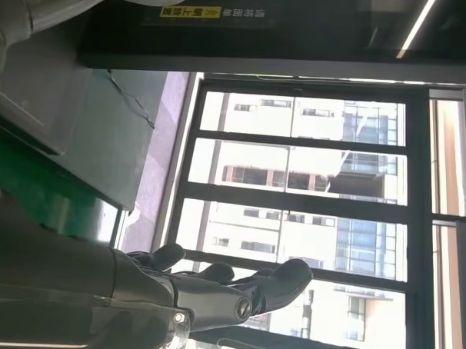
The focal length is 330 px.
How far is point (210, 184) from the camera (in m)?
3.286
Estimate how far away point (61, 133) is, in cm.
49.0
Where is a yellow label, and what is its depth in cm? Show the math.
Position in the image: (204, 13)
Opposite edges: (161, 11), (221, 12)
Apparent size = √((221 − 161)² + (12 − 11)²) = 60 px
Real size ≈ 9.2 cm
Distance = focal length × real size / apparent size = 330 × 9.2 / 60 = 50.6 cm
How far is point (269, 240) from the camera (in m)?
2.991
